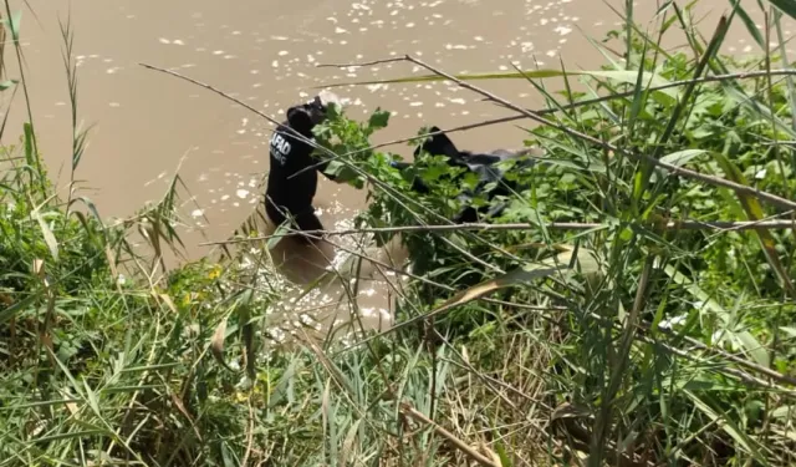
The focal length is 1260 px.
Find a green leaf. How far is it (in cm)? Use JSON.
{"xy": [758, 216], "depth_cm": 370.0}
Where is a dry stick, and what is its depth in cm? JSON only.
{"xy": [302, 138], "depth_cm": 390.2}
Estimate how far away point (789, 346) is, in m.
4.093
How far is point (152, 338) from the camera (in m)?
4.518
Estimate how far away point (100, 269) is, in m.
4.864
